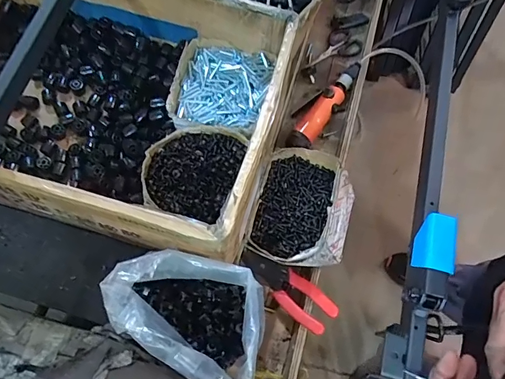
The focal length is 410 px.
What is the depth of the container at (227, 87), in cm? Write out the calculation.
Opposite edges: (174, 78), (264, 100)
Real size across the line of sight ≈ 14.9 cm
Apparent size = sqrt((264 - 174)^2 + (100 - 78)^2) = 93 px
Depth = focal length * real size / apparent size = 410 * 14.9 / 93 = 65.7 cm
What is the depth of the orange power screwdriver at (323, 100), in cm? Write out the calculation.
Opposite edges: (355, 62), (294, 147)
Real size across the line of sight ≈ 18.9 cm
Apparent size = sqrt((355 - 294)^2 + (147 - 62)^2) = 105 px
Depth = focal length * real size / apparent size = 410 * 18.9 / 105 = 73.8 cm
